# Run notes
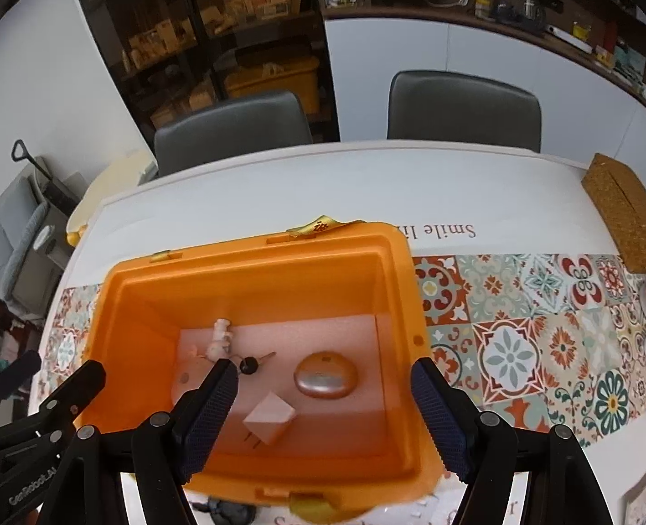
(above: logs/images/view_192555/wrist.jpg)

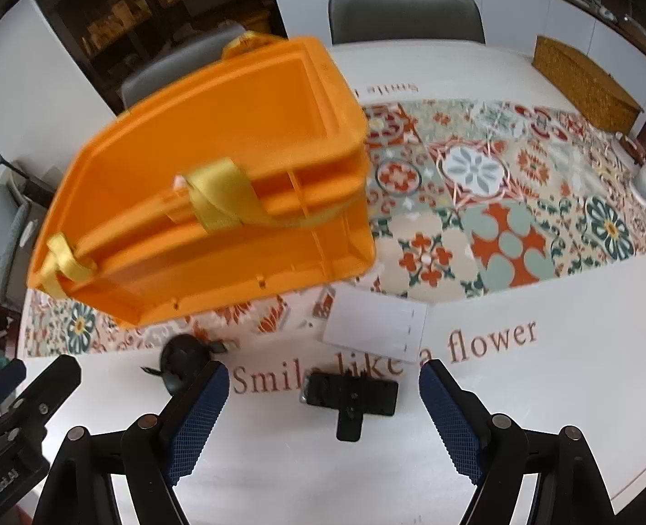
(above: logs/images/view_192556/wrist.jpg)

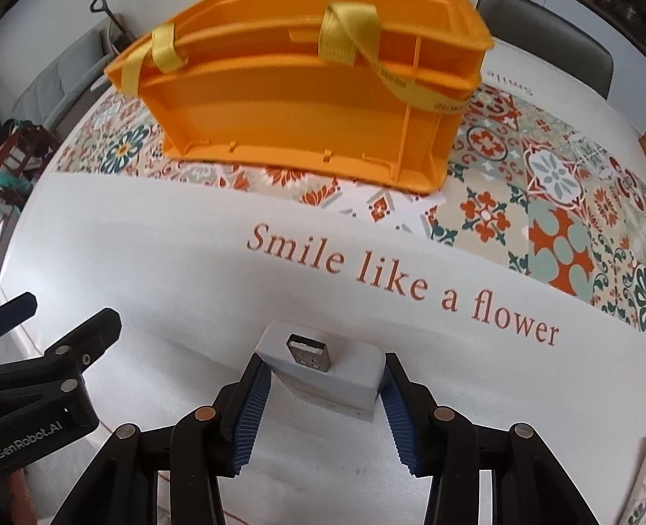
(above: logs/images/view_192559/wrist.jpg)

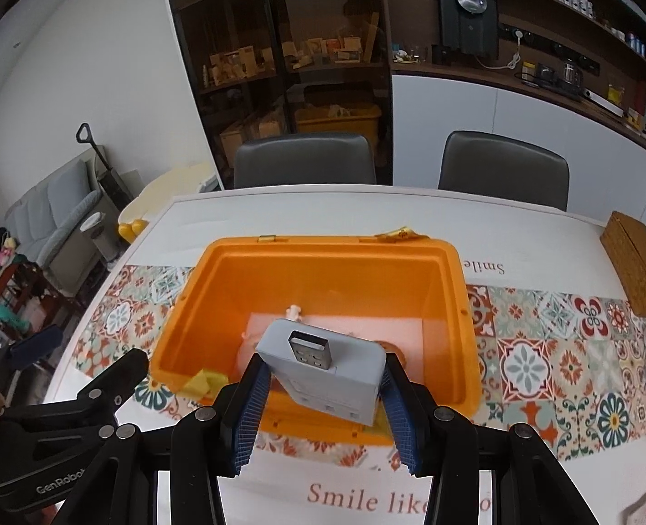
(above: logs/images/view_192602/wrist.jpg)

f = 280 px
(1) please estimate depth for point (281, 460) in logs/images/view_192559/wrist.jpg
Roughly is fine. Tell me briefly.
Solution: That's 160 mm.
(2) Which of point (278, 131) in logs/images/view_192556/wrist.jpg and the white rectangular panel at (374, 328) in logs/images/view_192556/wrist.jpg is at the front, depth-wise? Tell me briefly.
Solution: Going with the white rectangular panel at (374, 328) in logs/images/view_192556/wrist.jpg.
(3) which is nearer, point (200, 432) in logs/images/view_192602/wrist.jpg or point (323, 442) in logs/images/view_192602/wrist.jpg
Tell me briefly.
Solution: Point (200, 432) in logs/images/view_192602/wrist.jpg is nearer.
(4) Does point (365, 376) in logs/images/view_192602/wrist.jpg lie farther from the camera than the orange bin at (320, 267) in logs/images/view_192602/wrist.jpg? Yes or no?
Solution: no
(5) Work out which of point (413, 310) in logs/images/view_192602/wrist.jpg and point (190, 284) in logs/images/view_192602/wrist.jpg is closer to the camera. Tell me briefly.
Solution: The closer one is point (190, 284) in logs/images/view_192602/wrist.jpg.
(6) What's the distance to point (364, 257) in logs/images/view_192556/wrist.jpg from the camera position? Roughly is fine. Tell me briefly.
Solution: I'd estimate 226 mm.
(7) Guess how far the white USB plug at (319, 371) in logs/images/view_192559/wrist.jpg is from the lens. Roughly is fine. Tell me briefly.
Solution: The depth is 96 mm.
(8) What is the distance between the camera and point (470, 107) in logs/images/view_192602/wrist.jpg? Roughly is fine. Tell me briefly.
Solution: That's 809 mm.
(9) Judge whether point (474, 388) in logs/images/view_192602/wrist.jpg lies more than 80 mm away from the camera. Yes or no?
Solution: yes
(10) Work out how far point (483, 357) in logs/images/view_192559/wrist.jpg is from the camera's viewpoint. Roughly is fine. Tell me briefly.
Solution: 173 mm.
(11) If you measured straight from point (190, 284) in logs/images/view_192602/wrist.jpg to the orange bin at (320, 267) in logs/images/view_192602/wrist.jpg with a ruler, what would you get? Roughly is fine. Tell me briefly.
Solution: Around 151 mm, point to point.
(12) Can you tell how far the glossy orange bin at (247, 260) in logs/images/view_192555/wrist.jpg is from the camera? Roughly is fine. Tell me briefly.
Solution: Somewhere near 228 mm.
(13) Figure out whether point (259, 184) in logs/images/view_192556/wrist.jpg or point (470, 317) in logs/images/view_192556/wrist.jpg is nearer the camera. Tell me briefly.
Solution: Point (259, 184) in logs/images/view_192556/wrist.jpg is the nearer one.
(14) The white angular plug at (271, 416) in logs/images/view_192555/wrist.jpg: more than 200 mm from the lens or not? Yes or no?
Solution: yes
